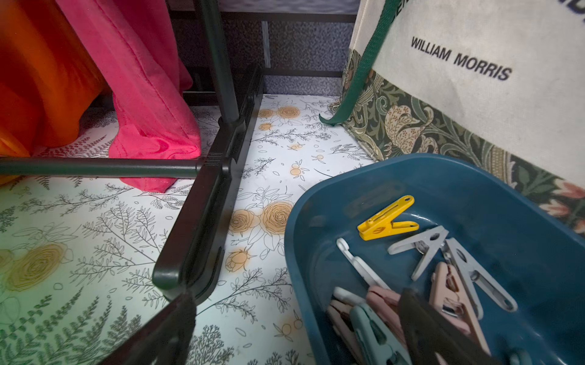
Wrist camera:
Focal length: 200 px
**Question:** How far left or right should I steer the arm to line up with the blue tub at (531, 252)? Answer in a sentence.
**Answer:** The sideways correction needed to align the end effector with the blue tub is 15.8 cm right.

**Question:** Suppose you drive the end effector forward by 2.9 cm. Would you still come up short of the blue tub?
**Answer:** yes

